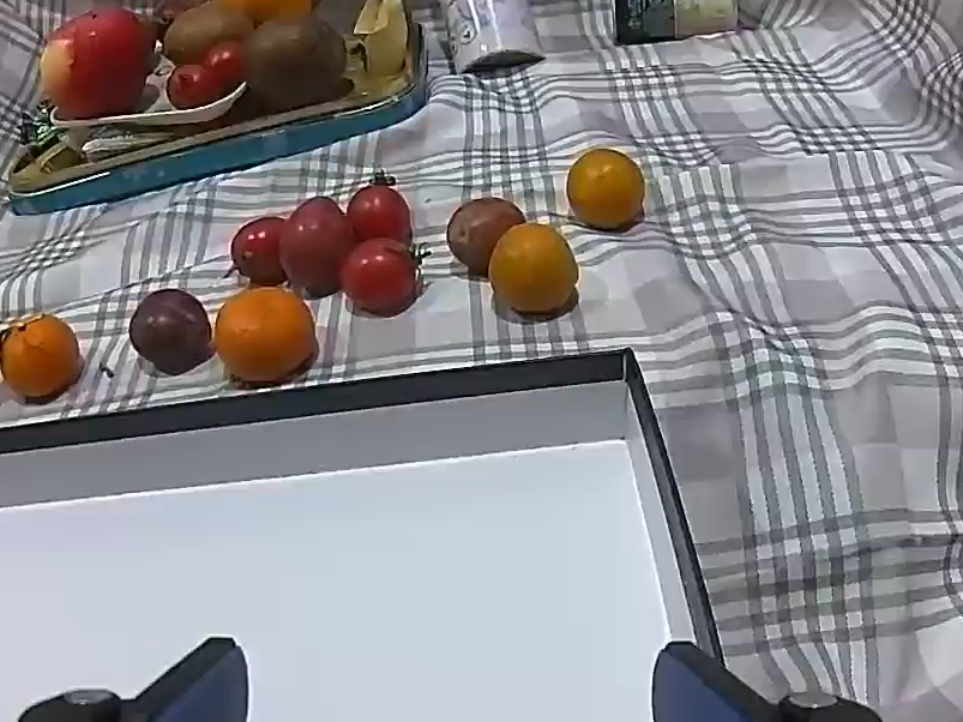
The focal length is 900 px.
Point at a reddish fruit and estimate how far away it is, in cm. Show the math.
Pixel: (375, 275)
Edges: (341, 277), (417, 277)
Size in the image = 417 - 341 = 76 px
Real size ~ 3.6 cm
Depth = focal length * real size / size in the image = 900 * 3.6 / 76 = 42.6 cm
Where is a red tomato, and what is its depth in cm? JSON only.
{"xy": [375, 210], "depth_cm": 43.9}
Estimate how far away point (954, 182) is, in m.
0.40
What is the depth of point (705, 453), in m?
0.34
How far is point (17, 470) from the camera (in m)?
0.35
